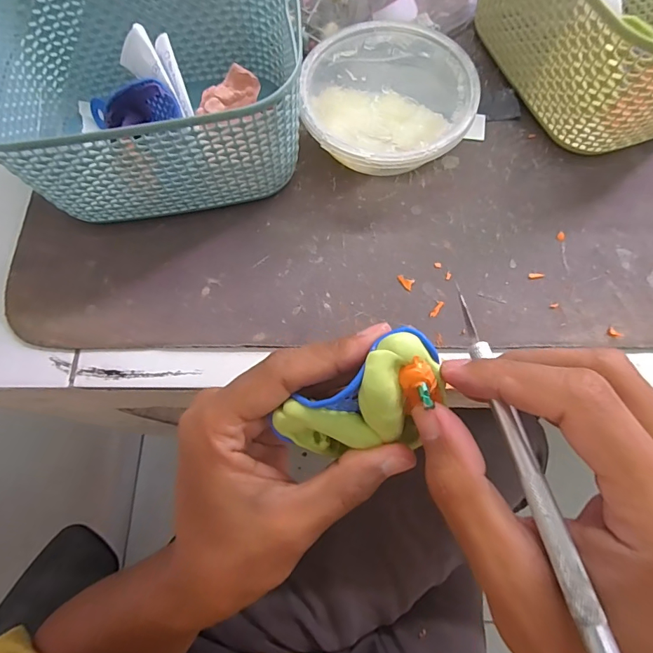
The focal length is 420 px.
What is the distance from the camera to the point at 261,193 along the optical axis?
25.1cm

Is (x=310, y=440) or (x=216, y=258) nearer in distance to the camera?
(x=310, y=440)

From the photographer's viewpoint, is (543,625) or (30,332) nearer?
(543,625)

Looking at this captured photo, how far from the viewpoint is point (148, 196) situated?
9.01 inches

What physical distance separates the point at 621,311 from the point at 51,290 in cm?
32.9

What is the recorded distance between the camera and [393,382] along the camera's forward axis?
0.503ft

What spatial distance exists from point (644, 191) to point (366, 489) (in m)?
0.253

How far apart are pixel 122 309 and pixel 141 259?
3.4 cm

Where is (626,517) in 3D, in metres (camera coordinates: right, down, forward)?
(0.082, 0.052, 0.122)

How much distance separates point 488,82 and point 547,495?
275 mm

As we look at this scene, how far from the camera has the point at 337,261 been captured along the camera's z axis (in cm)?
25.1

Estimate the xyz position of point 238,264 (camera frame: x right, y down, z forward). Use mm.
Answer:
(-54, -39, 251)

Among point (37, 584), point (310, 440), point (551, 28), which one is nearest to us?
point (310, 440)

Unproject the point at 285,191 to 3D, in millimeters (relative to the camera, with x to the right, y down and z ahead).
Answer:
(-28, -88, 266)

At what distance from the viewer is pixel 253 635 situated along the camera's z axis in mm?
386

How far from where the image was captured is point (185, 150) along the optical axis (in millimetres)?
199

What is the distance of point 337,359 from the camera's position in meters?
0.158

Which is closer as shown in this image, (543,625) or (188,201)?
(543,625)

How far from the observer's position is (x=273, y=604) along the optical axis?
1.255 feet

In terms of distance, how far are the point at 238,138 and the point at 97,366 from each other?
14.9 centimetres

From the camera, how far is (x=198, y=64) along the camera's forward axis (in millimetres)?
271

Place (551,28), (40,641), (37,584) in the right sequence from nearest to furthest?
(551,28) < (40,641) < (37,584)

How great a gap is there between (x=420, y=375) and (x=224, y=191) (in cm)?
15.9
